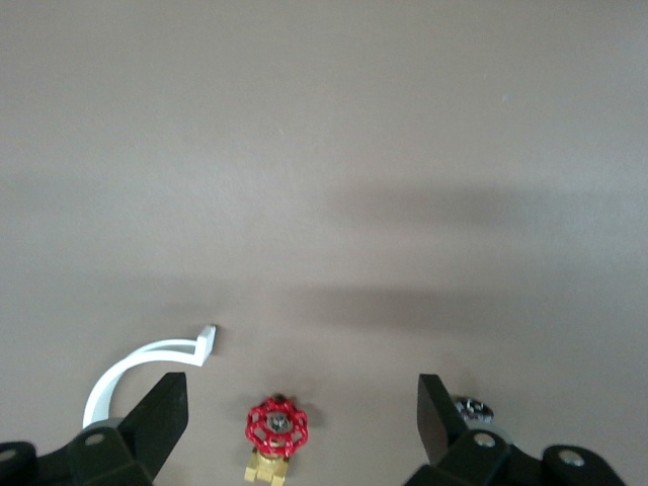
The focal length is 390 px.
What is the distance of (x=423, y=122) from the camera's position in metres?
0.309

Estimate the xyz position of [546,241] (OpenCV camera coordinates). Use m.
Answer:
(0.176, -0.005, 0.313)

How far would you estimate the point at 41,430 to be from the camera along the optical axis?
36.2 cm

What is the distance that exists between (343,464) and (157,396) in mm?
269

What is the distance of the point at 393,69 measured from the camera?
1.003 feet

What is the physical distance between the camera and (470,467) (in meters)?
0.093

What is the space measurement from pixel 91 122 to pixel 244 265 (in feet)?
0.577

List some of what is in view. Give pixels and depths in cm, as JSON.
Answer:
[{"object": "red valve", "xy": [276, 424], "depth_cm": 31.0}]

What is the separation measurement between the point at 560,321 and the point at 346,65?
0.270 m

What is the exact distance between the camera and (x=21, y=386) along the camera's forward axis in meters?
0.358

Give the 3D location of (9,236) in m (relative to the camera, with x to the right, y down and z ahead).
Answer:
(-0.280, -0.010, 0.342)

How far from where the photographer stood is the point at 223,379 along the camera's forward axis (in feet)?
1.130

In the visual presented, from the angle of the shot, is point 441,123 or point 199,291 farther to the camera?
point 199,291

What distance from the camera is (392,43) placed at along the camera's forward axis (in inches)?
11.96

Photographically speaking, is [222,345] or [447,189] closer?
[447,189]

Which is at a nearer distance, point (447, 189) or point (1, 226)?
point (447, 189)

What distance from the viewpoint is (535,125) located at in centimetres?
30.4

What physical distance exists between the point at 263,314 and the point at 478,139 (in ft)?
0.741
